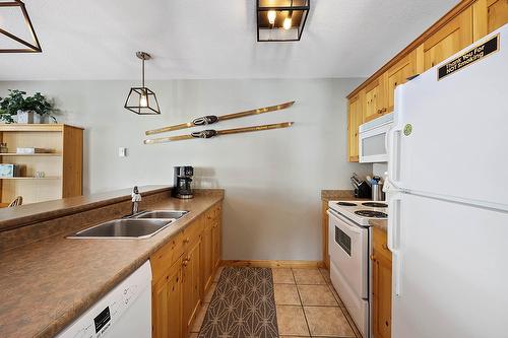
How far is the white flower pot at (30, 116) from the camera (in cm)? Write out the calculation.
Opposite edges: (16, 116), (41, 117)
Physical size ~ 32.7 cm
Apparent size = sqrt((41 - 16)**2 + (117 - 116)**2) = 25 px
Focal length ~ 210 px
Distance = focal length * physical size / apparent size = 210 * 32.7 / 25 = 274.7 cm
